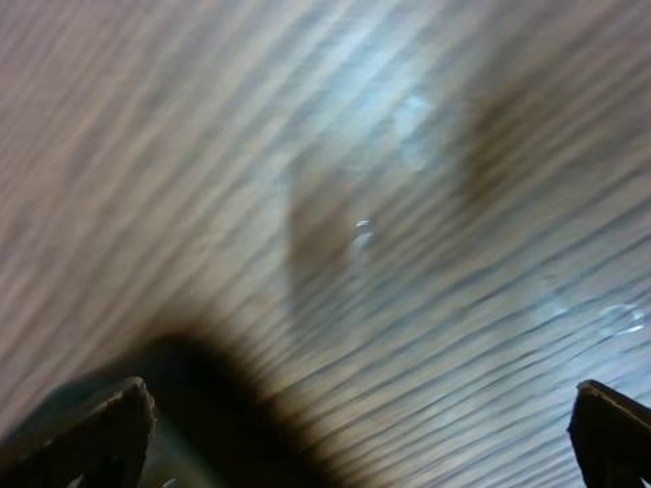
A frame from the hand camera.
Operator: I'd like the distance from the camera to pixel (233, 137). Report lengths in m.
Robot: 0.152 m
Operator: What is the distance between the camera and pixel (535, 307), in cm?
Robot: 14.4 cm
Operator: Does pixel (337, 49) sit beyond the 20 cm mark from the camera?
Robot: no
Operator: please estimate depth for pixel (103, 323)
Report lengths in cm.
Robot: 19.3 cm
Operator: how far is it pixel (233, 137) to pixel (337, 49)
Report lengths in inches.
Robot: 1.8 in
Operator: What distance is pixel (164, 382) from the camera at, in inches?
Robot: 6.2 in
